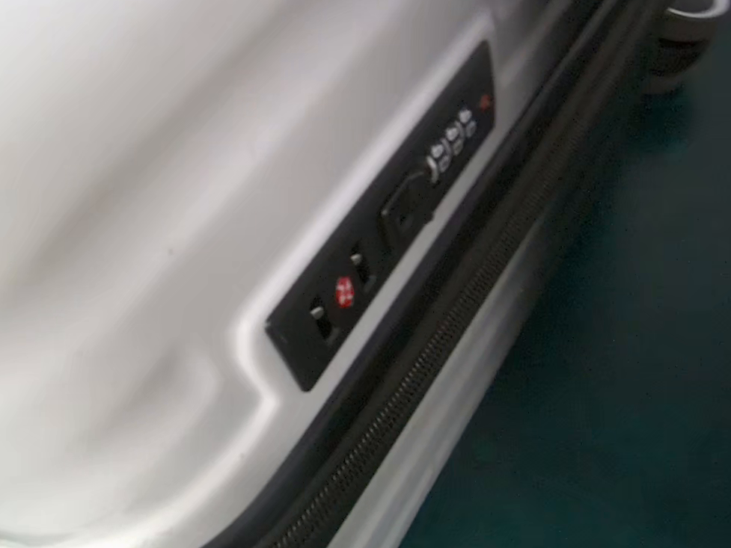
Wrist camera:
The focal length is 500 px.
I'm trying to tell which is farther from the camera, the surface at column 308, row 160 or the surface at column 61, row 495. The surface at column 308, row 160.
how much deeper in the frame is the surface at column 398, row 27 than the surface at column 76, row 155
In centimetres, please. Round it. Write numbers in words. Six centimetres.
Estimate how far the surface at column 76, row 155 lies from the surface at column 61, row 495 in the physical scene. In centimetres, please. Round it. Write numbers in words. Six centimetres.
Between the surface at column 132, row 244 and the surface at column 249, row 419, which is at greater depth? The surface at column 249, row 419.
Guess how far the surface at column 34, row 506 is from the lens. In centimetres, please. Round it. Write numbers in words. Nine centimetres.
what is distance between the surface at column 132, row 244 and the surface at column 249, row 419
In centimetres, please. Round it. Write numbers in words. Five centimetres.
